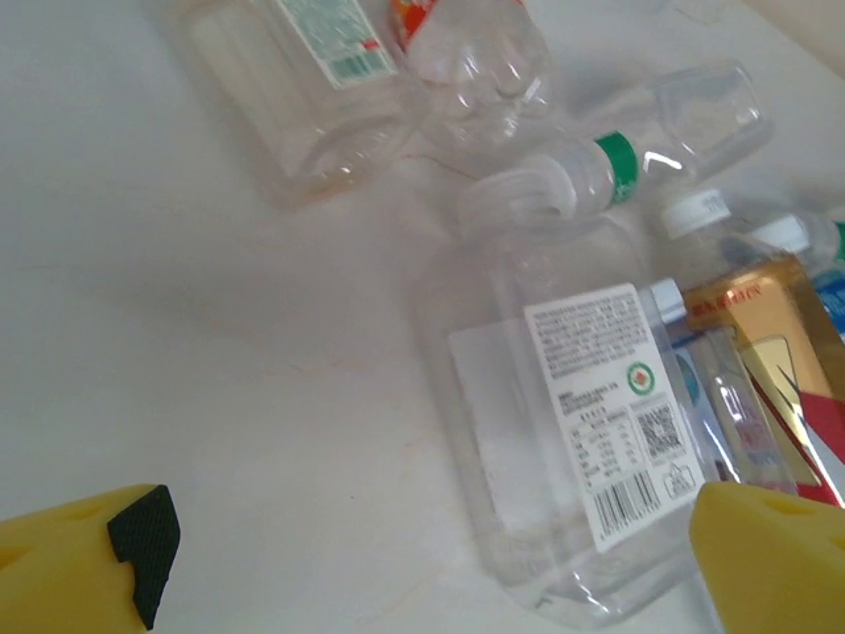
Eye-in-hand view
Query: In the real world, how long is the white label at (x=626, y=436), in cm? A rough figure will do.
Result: The maximum extent of the white label at (x=626, y=436) is roughly 8cm.
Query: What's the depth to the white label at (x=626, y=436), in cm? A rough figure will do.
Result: From the lens, the white label at (x=626, y=436) is about 19cm away.
